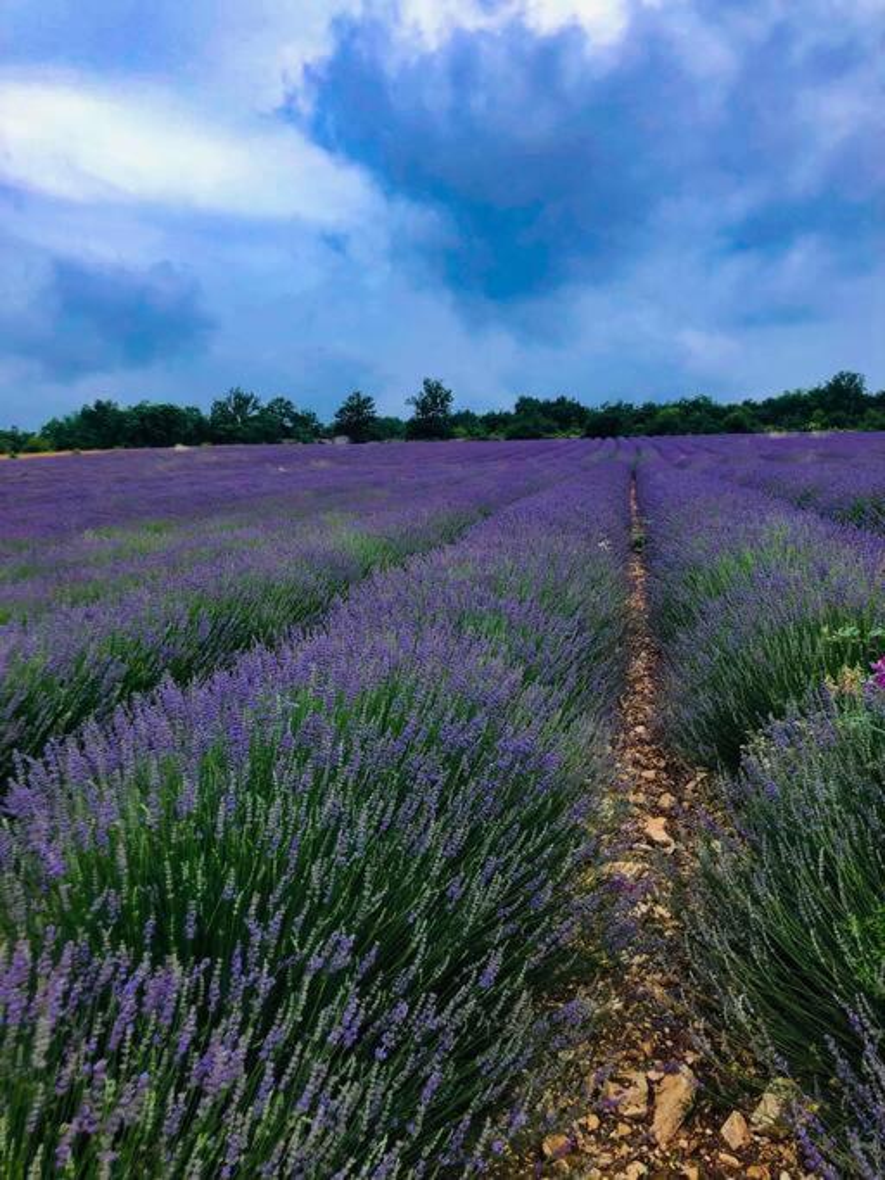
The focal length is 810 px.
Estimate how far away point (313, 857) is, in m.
1.136
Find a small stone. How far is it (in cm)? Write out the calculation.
Position in the image: (673, 1104)
Edge pixels: (659, 1146), (687, 1066)
Size in pixels = √((687 - 659)² + (1146 - 1066)²) = 85 px
Physical size ≈ 12.0 cm
Distance = focal length · physical size / size in pixels = 810 · 12.0 / 85 = 114.4 cm
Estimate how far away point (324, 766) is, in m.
1.153
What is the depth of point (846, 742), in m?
1.194
